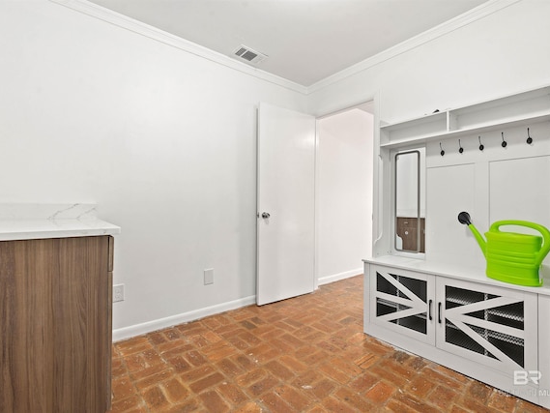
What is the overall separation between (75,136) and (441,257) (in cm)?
282

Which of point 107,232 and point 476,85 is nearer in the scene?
point 107,232

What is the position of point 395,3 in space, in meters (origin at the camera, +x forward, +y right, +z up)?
(2.00, 0.83, 1.41)

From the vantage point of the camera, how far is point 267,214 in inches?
115

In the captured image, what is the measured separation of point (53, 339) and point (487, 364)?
7.38 feet

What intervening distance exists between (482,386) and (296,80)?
121 inches

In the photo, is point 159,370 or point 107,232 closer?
point 107,232

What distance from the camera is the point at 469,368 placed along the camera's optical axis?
68.8 inches

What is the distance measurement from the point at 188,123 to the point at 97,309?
5.63 feet

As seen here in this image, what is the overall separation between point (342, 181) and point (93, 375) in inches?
137

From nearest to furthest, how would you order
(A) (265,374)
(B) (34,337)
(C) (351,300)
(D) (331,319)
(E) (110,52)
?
(B) (34,337) → (A) (265,374) → (E) (110,52) → (D) (331,319) → (C) (351,300)

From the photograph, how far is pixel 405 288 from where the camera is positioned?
81.9 inches

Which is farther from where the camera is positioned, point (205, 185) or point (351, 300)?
point (351, 300)

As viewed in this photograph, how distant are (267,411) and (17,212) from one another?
1887 millimetres

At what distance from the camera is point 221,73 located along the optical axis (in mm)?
2713

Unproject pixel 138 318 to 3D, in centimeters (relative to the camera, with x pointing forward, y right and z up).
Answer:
(225, -109, -89)

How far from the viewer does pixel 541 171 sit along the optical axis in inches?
70.9

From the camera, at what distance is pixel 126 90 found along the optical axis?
218cm

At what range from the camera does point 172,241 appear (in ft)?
7.96

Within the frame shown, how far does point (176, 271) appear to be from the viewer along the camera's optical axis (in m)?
2.45

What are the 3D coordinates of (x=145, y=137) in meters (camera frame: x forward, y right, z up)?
(2.27, -1.04, 0.55)

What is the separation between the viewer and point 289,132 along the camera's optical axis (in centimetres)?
311

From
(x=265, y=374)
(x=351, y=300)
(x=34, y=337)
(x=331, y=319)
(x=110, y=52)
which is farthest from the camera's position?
(x=351, y=300)
